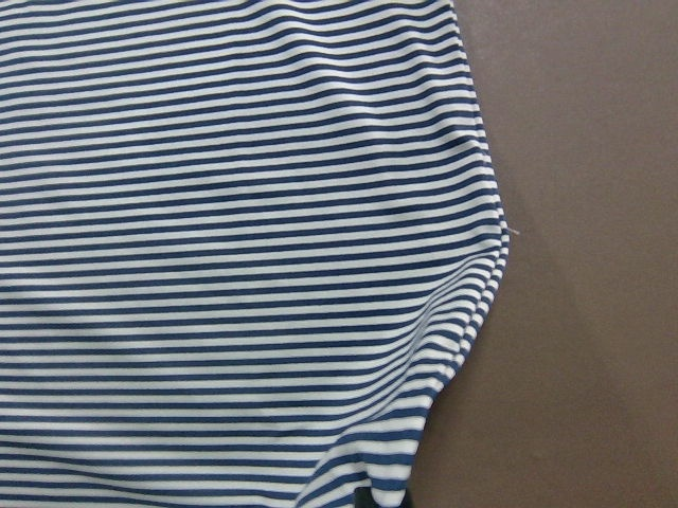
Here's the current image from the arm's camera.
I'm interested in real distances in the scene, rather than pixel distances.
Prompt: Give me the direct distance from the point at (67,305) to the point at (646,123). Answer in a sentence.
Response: The distance separating the point at (67,305) and the point at (646,123) is roughly 28.1 cm.

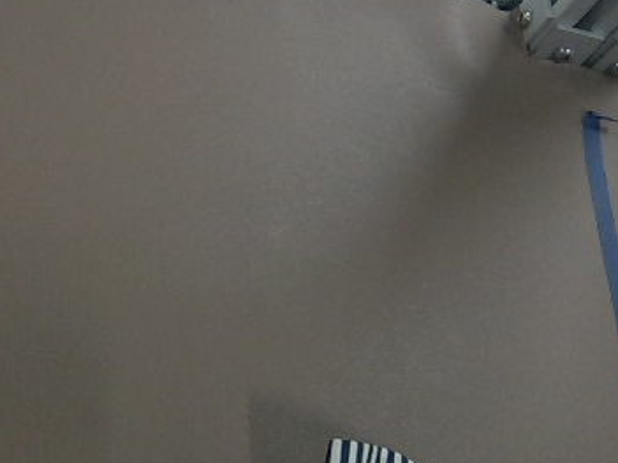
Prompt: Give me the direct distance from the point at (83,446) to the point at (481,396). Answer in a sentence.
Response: The distance separating the point at (83,446) and the point at (481,396) is roughly 15.3 cm.

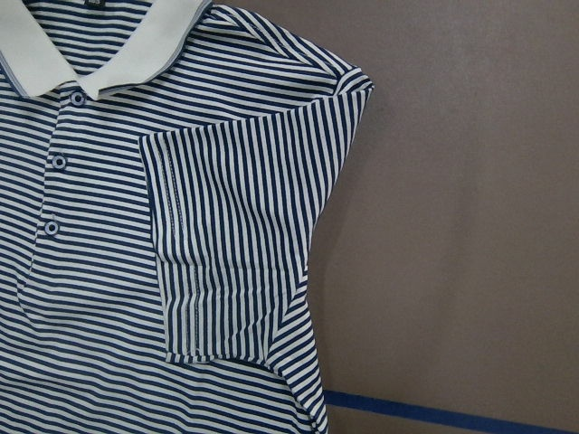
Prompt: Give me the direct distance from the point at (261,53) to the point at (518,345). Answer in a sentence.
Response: The distance separating the point at (261,53) and the point at (518,345) is roughly 26.4 cm.

